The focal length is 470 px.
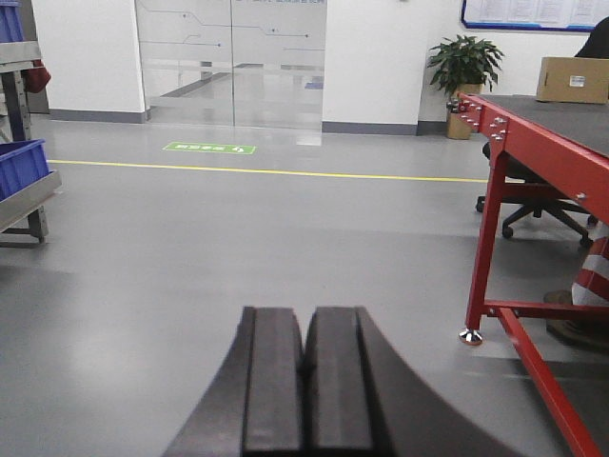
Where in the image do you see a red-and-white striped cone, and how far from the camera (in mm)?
[595,271], 1598 mm

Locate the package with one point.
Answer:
[571,80]

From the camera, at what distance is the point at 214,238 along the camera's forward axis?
2313 mm

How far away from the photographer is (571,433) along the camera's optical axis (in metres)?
1.081

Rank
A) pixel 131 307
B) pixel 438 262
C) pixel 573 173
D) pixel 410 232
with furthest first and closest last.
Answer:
pixel 410 232 → pixel 438 262 → pixel 131 307 → pixel 573 173

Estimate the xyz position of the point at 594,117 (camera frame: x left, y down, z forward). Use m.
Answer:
(-0.851, -0.284, 1.394)

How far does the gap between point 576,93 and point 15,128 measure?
7.220 ft

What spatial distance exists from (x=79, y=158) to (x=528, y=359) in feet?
10.894

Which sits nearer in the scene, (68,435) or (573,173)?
(573,173)

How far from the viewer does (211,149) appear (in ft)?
12.918

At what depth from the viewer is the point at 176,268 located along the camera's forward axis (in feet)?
6.598

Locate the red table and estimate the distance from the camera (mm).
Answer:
(542, 133), 1166 mm

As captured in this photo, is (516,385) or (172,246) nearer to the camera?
(516,385)

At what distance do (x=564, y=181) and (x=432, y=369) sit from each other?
2.390 feet

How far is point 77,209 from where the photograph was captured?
260.0cm

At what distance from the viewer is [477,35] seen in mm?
4523

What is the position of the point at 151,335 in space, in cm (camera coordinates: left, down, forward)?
(51.4, 40.9, 158.7)

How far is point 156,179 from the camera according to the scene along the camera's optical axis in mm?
3150

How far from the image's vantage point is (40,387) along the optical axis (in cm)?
135.2

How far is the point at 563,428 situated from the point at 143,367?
1150mm
